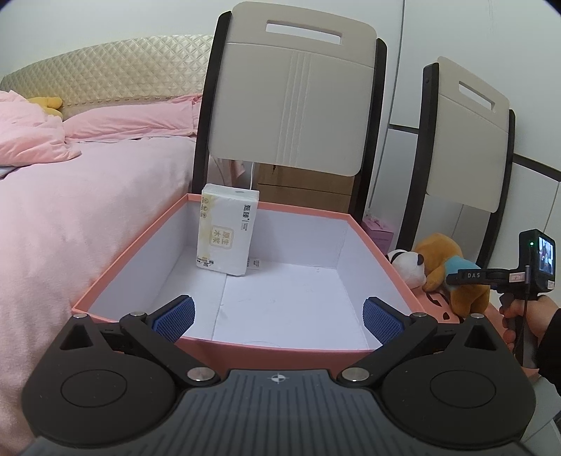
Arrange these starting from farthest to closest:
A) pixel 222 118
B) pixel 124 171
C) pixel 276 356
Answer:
pixel 222 118 > pixel 124 171 > pixel 276 356

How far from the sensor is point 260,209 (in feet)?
1.515

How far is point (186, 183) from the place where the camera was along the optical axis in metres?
0.457

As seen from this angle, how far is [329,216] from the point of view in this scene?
46.9 cm

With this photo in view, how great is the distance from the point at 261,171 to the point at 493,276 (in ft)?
2.565

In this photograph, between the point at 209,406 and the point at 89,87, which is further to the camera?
the point at 89,87

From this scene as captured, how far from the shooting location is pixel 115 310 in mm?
211

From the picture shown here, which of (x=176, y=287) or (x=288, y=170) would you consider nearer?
(x=176, y=287)

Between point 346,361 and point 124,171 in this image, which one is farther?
point 124,171

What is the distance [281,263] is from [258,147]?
222 mm

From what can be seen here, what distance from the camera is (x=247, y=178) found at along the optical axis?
1058 millimetres

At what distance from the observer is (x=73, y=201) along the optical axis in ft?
0.730

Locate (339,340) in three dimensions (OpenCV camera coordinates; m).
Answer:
(0.085, 0.145, 0.333)

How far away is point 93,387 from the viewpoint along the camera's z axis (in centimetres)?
4.5

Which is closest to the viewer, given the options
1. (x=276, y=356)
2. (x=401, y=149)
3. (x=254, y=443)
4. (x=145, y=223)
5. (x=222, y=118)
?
(x=254, y=443)

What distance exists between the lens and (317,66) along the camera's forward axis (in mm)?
413

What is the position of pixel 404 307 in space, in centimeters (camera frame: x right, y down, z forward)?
(13.4, 7.6, 24.6)

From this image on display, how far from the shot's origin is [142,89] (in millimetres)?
991

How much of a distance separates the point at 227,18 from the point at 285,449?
1.873ft

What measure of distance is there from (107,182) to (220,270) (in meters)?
0.231

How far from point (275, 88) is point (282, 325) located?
0.399 m

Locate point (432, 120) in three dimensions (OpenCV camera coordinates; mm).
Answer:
(324, -240, 442)

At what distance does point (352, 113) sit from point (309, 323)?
379mm
